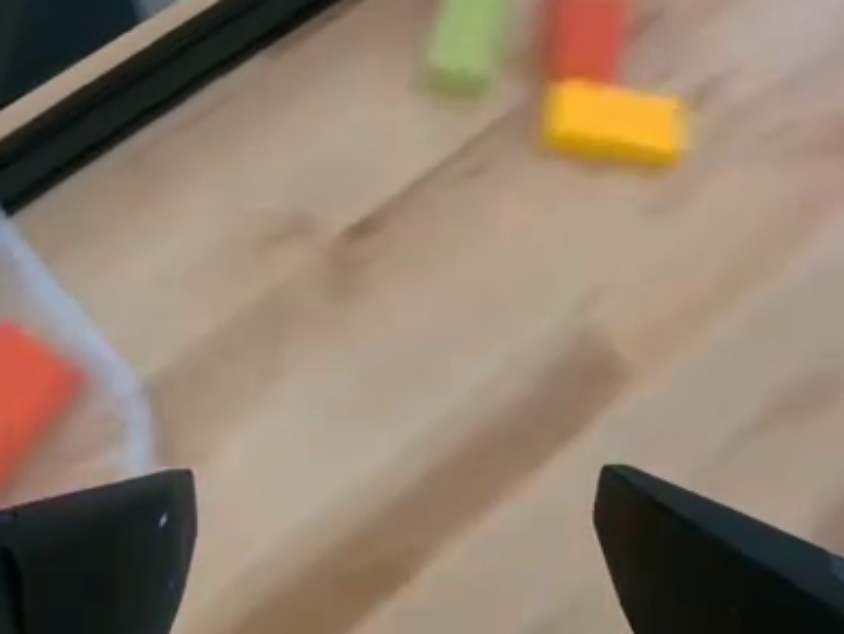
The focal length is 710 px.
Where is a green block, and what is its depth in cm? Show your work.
Location: (471, 16)
Edges: (432, 31), (505, 40)
Size in the image = √((505 - 432)² + (40 - 31)²) = 74 px
Actual size ≈ 3.4 cm
Distance = focal length · actual size / size in the image = 710 · 3.4 / 74 = 32.6 cm
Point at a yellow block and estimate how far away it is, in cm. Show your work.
Location: (608, 122)
Edges: (545, 112), (686, 138)
Size in the image = √((686 - 545)² + (138 - 112)²) = 143 px
Actual size ≈ 6.5 cm
Distance = focal length · actual size / size in the image = 710 · 6.5 / 143 = 32.3 cm
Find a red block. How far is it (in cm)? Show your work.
Location: (589, 14)
Edges: (547, 37), (623, 37)
Size in the image = 623 - 547 = 76 px
Actual size ≈ 3.5 cm
Distance = focal length · actual size / size in the image = 710 · 3.5 / 76 = 32.7 cm
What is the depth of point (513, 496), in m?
0.289
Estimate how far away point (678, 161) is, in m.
0.328
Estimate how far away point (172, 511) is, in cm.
9.6
